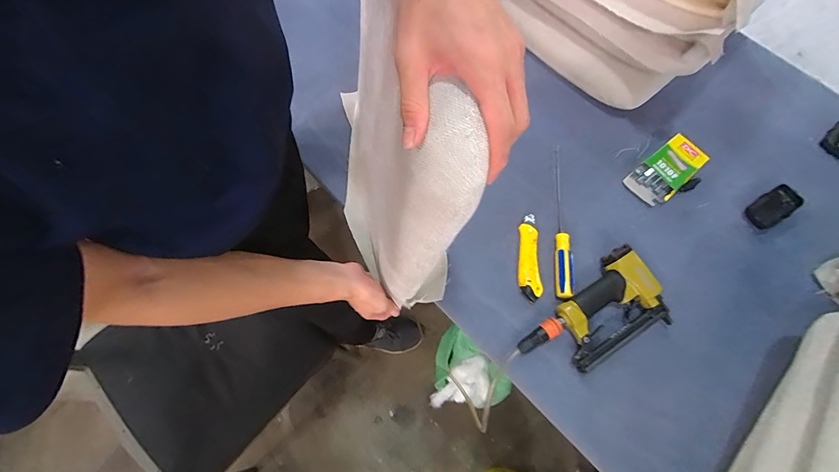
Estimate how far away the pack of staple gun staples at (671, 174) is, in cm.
68.7
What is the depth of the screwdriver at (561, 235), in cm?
64.0
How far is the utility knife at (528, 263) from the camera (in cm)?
61.7
